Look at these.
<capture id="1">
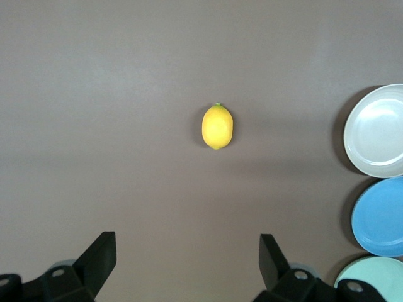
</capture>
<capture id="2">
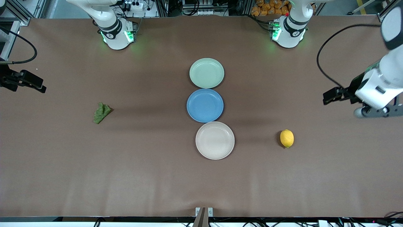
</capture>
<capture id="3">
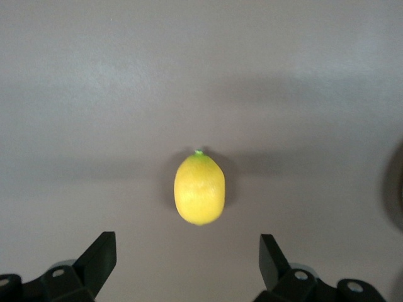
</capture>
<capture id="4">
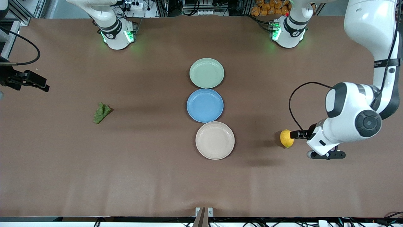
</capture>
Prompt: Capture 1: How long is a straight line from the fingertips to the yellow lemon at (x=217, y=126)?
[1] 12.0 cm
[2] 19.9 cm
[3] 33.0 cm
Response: [3]

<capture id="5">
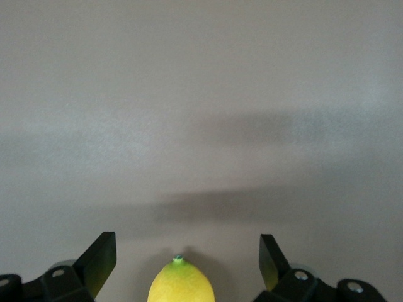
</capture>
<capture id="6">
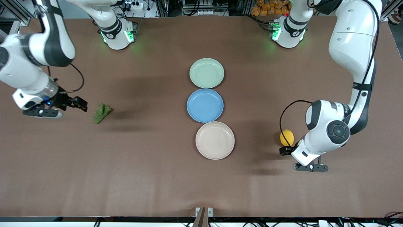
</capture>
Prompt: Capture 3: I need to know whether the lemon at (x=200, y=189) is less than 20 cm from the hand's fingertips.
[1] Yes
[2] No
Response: [1]

